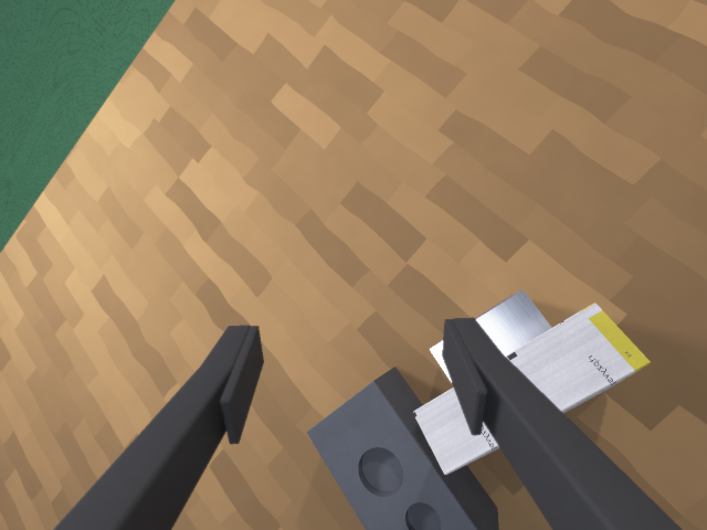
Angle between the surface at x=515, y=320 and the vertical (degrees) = 90
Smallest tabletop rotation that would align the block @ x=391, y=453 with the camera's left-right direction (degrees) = 52
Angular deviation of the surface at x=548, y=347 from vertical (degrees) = 74
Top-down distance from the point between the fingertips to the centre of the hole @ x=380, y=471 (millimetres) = 101
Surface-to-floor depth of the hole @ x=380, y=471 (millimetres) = 8
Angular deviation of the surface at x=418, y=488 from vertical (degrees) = 90
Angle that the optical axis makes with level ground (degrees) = 70
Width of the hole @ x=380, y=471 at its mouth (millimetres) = 31
